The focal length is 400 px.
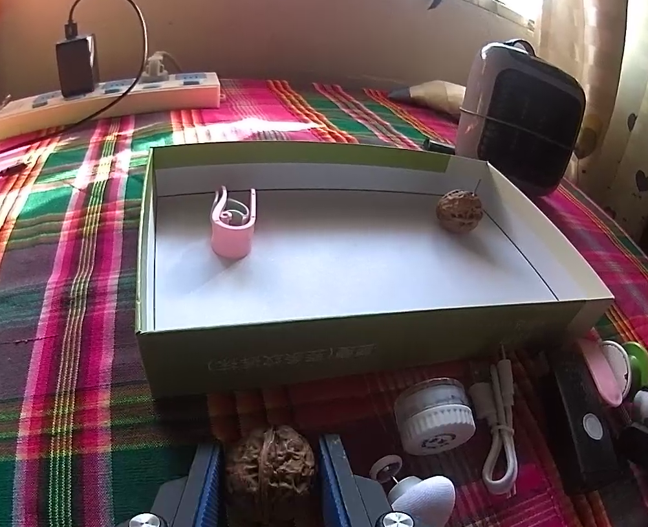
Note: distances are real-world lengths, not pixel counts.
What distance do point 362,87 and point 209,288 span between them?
523 mm

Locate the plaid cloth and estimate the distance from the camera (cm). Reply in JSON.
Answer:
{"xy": [9, 423], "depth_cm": 10.5}

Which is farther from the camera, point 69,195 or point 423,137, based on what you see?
point 423,137

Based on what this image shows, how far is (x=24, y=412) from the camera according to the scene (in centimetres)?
11.0

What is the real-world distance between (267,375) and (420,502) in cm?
6.8

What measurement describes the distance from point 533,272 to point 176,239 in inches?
8.82

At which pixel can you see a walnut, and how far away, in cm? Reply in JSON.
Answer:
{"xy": [271, 470], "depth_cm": 9.4}

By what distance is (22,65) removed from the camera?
0.409 meters

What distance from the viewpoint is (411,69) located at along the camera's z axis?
0.607m

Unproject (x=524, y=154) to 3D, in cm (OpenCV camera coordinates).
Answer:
(18.4, -10.7, 32.4)

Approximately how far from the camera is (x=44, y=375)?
0.125 meters

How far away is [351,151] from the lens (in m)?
0.251

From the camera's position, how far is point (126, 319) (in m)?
0.155

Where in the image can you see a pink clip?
(231, 223)

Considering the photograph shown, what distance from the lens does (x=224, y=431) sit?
125mm

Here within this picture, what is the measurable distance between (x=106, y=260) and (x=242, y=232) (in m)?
0.073

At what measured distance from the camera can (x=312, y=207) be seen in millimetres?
244

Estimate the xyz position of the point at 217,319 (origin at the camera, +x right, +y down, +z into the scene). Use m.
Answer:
(-0.044, 0.023, 0.161)

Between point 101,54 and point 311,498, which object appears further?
point 101,54

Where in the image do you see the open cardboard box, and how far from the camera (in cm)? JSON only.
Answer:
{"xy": [352, 352], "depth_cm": 14.0}

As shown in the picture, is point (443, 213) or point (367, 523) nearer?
point (367, 523)
